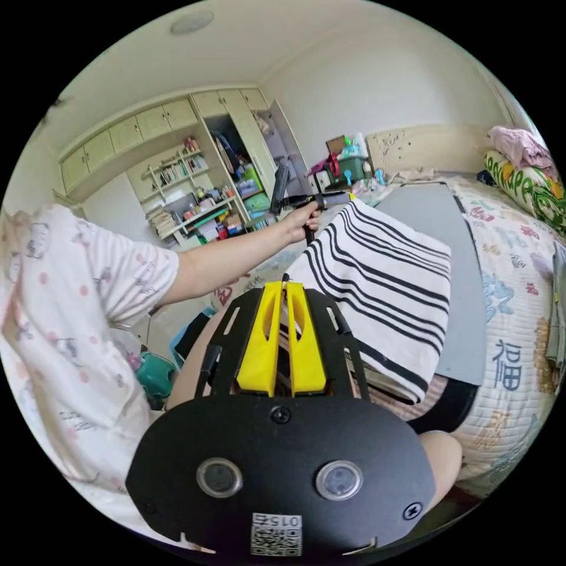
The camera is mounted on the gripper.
The surface at (239,359) has a depth from the camera of 0.07 meters.
Straight-line distance, the surface at (166,214) to the surface at (354,157): 3.35 meters.
The z-distance from the camera to the surface at (171,201) is 2.74 meters.
